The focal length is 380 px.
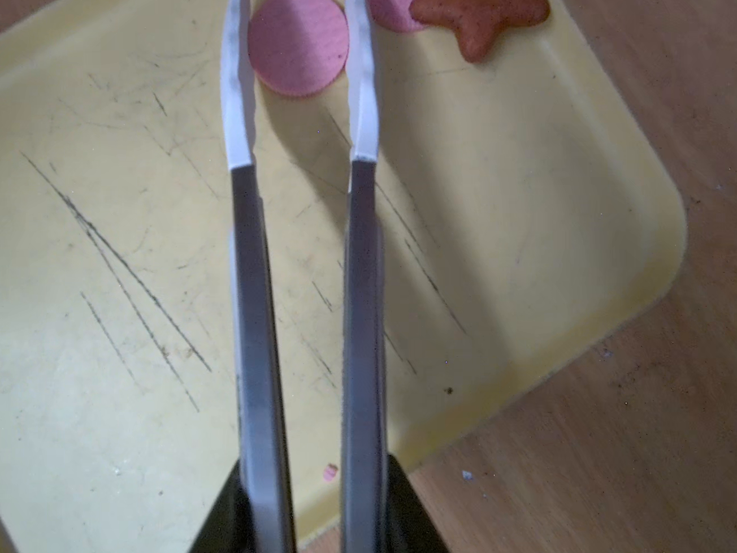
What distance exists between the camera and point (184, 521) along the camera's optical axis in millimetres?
146

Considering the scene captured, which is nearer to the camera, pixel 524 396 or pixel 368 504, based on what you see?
pixel 368 504

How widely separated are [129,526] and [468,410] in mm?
144

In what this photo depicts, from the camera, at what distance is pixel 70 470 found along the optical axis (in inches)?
5.42

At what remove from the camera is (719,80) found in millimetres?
192

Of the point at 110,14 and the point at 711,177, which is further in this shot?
the point at 711,177

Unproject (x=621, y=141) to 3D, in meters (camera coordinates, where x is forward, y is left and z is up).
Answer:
(0.180, -0.105, 0.054)

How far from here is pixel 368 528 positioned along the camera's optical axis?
0.073 metres

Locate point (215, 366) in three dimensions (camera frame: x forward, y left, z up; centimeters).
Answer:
(14.9, 6.3, -3.4)

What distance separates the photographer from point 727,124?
193mm

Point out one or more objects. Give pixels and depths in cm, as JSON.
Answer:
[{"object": "tray", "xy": [52, 336], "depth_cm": 13.6}, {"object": "single pink cookie", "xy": [299, 43], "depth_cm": 15.5}]

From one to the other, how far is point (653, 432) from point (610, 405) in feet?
0.068

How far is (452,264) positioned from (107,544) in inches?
6.89

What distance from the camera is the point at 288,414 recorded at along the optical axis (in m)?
0.154

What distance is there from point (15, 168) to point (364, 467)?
17.3 cm

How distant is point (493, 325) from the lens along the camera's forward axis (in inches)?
6.70

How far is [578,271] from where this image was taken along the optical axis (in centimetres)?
17.7

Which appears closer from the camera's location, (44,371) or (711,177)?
(44,371)
